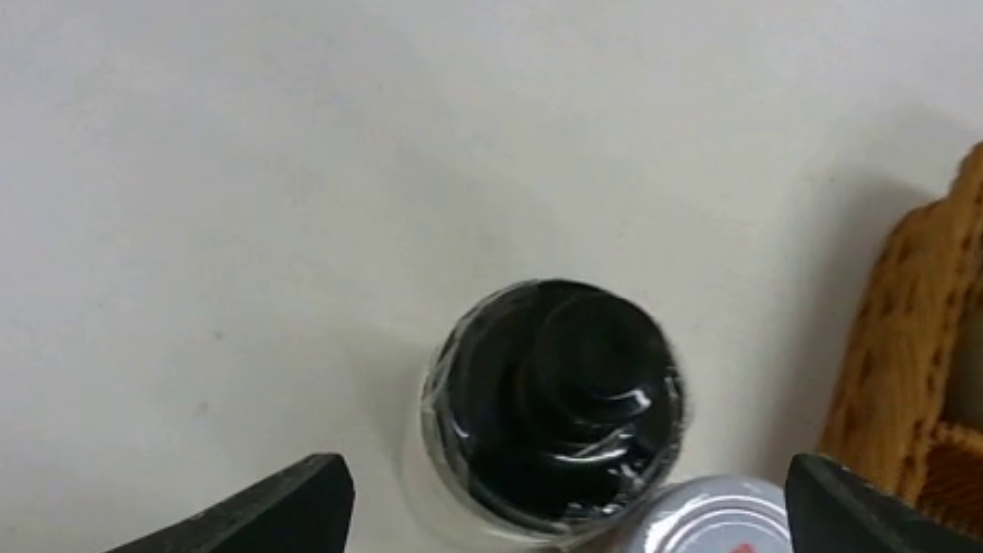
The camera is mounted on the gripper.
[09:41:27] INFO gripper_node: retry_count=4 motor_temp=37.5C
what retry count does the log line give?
the retry count is 4.
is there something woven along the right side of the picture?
yes, there is
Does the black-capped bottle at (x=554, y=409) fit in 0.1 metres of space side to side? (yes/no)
Yes
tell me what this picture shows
a top-down view of a black-topped container wrapped in clear plastic on a pale surface, with a silvery round lid and part of a brown woven basket nearby and dark gripper fingers at the bottom.
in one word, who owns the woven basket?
unknown
